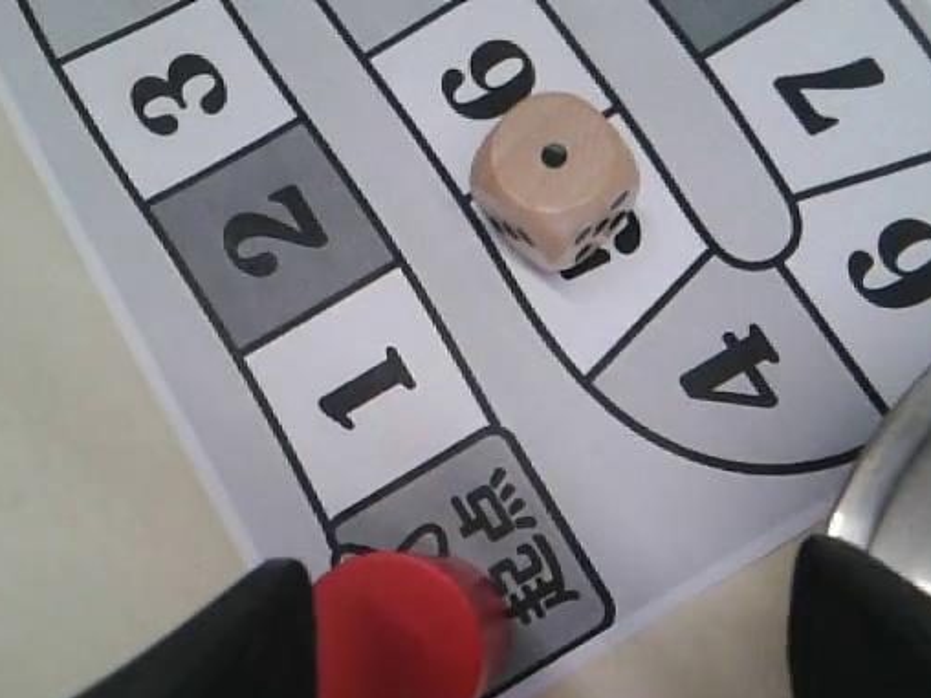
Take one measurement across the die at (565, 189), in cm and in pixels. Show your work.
True size ≈ 3.7 cm
Edge pixels: (498, 122), (611, 235)
Apparent size = √((611 − 498)² + (235 − 122)²) = 160 px
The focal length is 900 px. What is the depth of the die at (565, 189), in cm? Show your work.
Depth = focal length × true size ÷ apparent size = 900 × 3.7 ÷ 160 = 20.8 cm
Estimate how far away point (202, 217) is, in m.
0.229
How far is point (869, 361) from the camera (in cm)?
21.0
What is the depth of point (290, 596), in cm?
10.9
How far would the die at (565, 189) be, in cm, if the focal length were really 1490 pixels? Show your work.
Depth = focal length × true size ÷ apparent size = 1490 × 3.7 ÷ 160 = 34.5 cm
